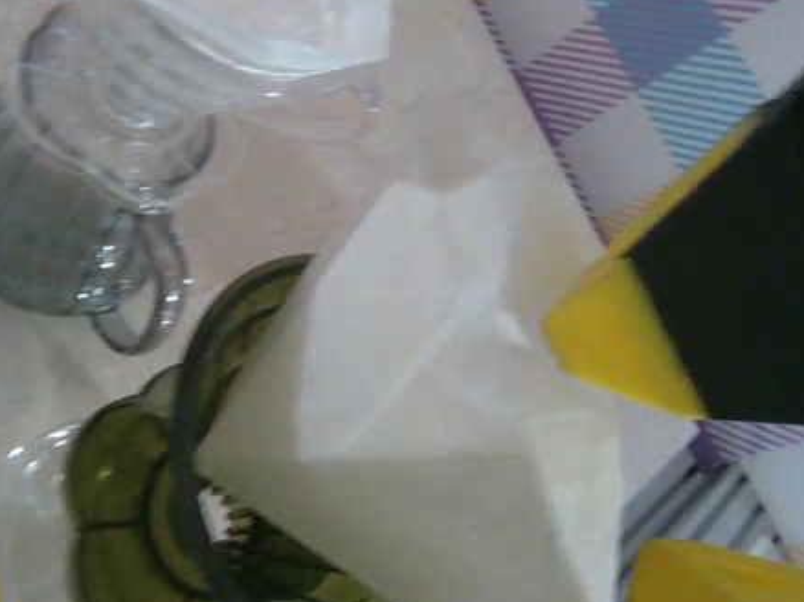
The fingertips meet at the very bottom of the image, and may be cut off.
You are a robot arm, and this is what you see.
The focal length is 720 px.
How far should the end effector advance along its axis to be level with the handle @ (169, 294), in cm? ~17.5 centimeters
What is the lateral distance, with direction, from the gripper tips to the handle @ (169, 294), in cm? left: 5.0 centimeters
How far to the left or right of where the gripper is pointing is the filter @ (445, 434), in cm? right: 2.8 centimeters
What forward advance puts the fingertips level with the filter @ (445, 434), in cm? ~5.3 centimeters
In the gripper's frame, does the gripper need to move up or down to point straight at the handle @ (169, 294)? down
